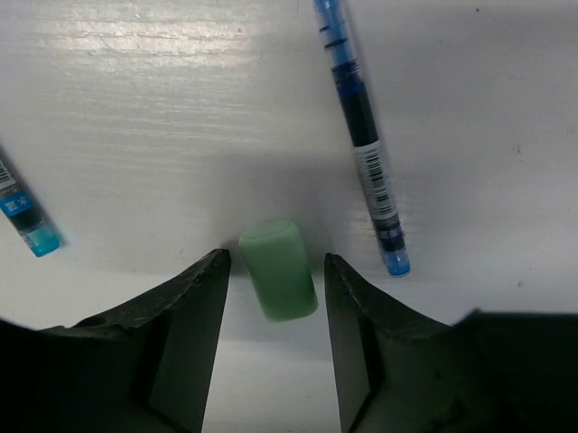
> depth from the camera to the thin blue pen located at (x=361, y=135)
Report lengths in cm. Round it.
Its depth is about 12cm.
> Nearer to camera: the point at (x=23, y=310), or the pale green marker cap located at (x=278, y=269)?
The pale green marker cap located at (x=278, y=269), it seems.
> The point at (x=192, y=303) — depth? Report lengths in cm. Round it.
10cm.
